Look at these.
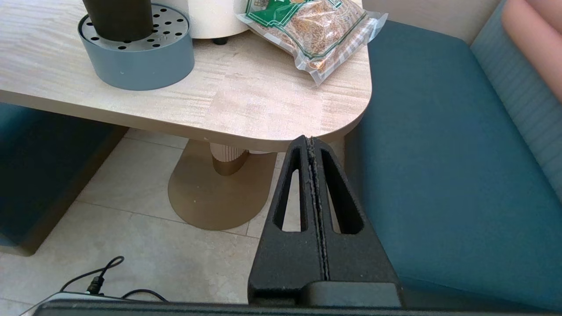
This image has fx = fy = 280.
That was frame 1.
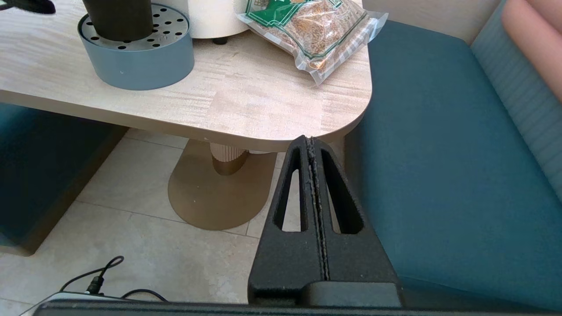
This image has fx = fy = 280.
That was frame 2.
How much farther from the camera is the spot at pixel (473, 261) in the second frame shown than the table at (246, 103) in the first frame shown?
0.238 meters
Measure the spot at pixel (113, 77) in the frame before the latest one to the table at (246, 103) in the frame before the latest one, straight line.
0.152 meters
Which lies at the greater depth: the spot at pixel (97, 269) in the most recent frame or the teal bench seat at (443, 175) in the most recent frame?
the spot at pixel (97, 269) in the most recent frame
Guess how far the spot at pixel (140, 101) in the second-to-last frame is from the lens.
0.319 meters
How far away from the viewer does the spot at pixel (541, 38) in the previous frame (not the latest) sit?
0.837 meters
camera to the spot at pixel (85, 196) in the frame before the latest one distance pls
1.003 meters
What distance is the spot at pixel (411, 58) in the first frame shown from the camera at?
1.054 meters
